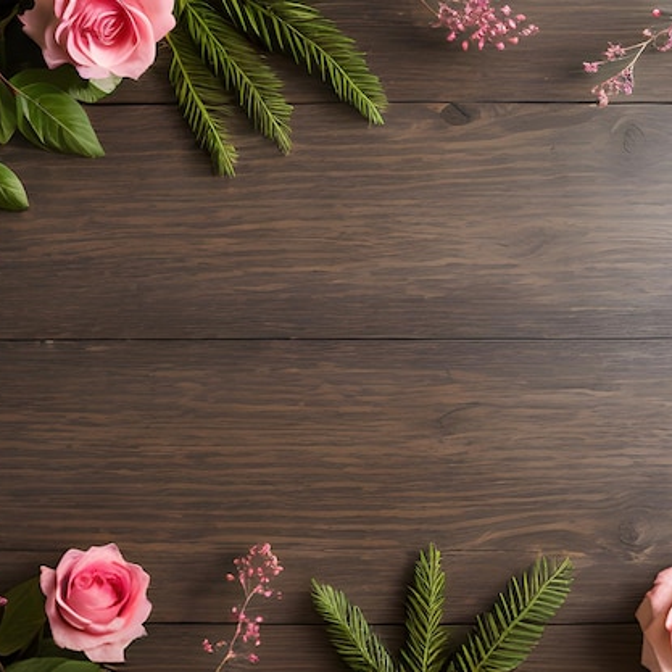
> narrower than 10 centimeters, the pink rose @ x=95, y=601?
Yes.
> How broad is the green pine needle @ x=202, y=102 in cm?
2.6
